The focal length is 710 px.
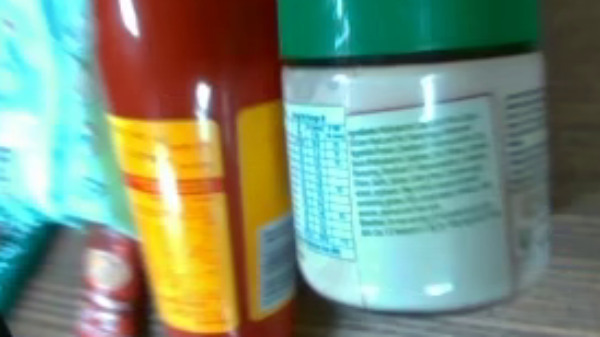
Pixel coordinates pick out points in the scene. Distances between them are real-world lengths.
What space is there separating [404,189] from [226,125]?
0.219 ft

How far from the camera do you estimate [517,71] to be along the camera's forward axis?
15.7 centimetres

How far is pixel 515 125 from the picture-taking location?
15.9 centimetres

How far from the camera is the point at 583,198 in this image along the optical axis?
201 millimetres

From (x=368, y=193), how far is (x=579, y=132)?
76mm

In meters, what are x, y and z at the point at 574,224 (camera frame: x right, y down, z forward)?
(0.081, 0.016, 0.205)

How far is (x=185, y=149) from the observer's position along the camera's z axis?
0.677 ft

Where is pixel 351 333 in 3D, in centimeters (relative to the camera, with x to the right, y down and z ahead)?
(1.9, 5.8, 25.6)

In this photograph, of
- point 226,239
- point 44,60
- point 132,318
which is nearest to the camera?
point 226,239

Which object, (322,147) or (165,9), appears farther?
(165,9)

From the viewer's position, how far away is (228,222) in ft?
0.71

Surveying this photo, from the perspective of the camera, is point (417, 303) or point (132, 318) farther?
point (132, 318)

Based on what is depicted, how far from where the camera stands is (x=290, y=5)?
0.17 meters

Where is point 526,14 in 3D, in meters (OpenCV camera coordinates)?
(0.053, -0.036, 0.159)

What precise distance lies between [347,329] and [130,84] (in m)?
0.12

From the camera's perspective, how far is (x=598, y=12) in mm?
188

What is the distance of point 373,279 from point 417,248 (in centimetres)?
1.3

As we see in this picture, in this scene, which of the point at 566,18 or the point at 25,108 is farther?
the point at 25,108

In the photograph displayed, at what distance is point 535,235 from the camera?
0.17 meters

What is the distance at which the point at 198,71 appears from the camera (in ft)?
0.65

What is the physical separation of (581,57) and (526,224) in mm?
58

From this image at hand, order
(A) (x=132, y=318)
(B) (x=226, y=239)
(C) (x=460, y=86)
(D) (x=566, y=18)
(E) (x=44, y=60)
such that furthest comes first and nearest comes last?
(A) (x=132, y=318), (E) (x=44, y=60), (B) (x=226, y=239), (D) (x=566, y=18), (C) (x=460, y=86)
